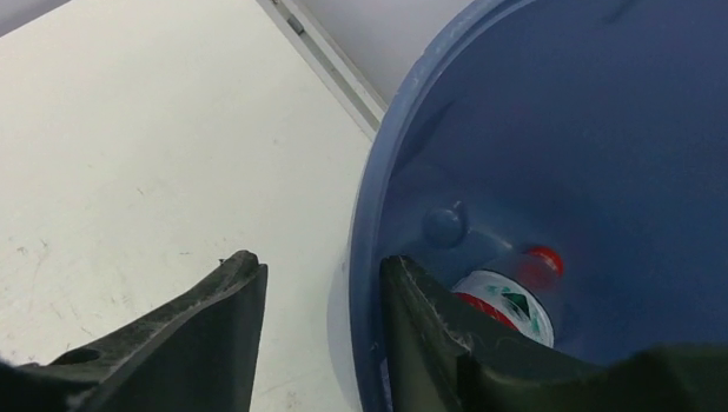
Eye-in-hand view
the point at (568, 144) compared to the point at (118, 190), nearer: the point at (568, 144)
the point at (542, 54)/the point at (246, 213) farther from lens: the point at (246, 213)
the point at (540, 259) range from camera: 32.1 centimeters
range to the point at (27, 345): 35.2 centimeters
depth to the point at (93, 277): 37.2 centimeters
